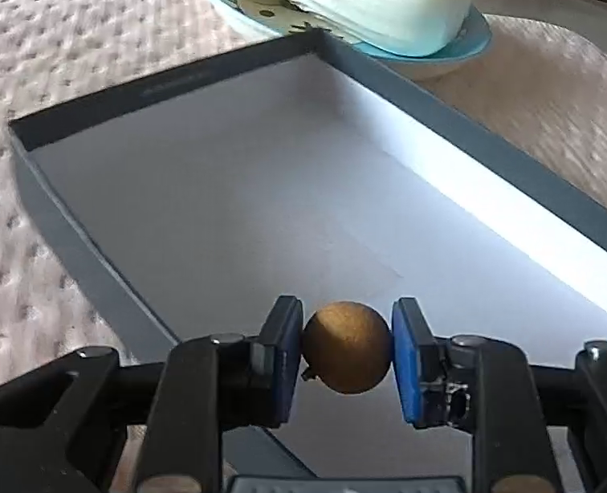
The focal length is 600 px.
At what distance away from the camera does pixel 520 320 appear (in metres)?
0.236

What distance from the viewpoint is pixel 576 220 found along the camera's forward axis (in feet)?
0.804

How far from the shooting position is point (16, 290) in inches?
8.04

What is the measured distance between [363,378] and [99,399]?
6.3 cm

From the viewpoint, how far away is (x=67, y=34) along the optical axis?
335 mm

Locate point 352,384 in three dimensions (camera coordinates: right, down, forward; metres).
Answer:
(0.010, 0.031, 0.131)

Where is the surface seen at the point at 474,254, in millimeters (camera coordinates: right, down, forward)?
(76, 4, 261)

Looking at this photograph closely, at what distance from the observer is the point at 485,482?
0.064m

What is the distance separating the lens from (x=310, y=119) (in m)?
0.298

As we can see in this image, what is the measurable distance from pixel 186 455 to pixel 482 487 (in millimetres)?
36

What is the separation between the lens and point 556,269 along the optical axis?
10.21 inches

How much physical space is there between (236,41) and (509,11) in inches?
78.13

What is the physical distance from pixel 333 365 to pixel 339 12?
290mm

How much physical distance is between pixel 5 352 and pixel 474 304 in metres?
0.180

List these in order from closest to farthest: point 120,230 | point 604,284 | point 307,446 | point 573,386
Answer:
point 573,386 → point 307,446 → point 120,230 → point 604,284

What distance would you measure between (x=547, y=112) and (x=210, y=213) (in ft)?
0.856

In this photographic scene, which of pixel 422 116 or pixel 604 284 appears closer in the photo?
pixel 604 284

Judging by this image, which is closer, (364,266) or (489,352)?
(489,352)

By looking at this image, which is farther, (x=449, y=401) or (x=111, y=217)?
(x=111, y=217)

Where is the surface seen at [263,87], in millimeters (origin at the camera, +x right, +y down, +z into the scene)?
(-20, -79, 290)

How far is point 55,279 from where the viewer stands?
0.212 metres

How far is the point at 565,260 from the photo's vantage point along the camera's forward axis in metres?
0.255

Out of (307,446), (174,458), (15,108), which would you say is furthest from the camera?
(15,108)
